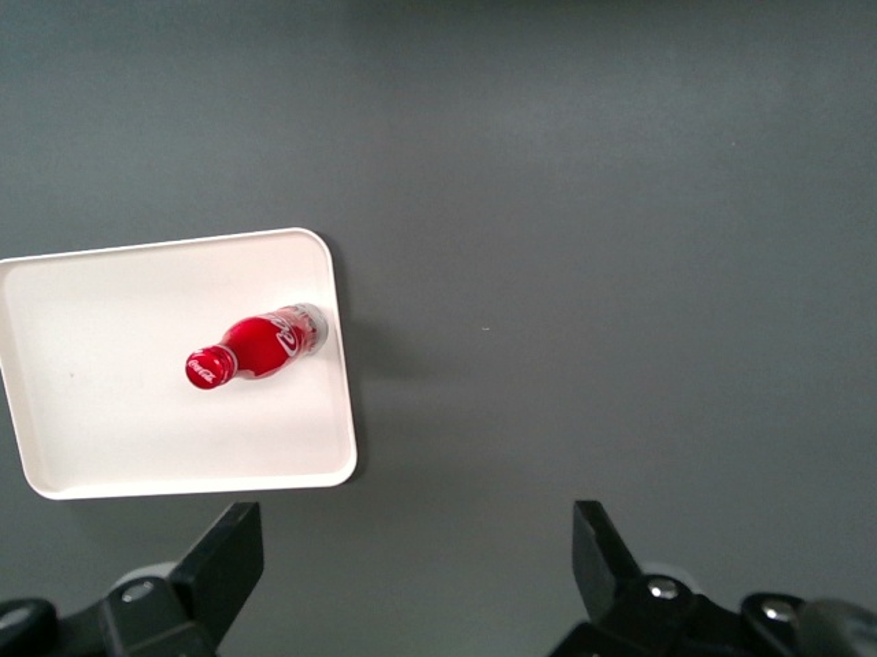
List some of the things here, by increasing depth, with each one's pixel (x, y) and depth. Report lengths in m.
red coca-cola bottle: [255, 346], 0.415 m
white tray: [95, 345], 0.557 m

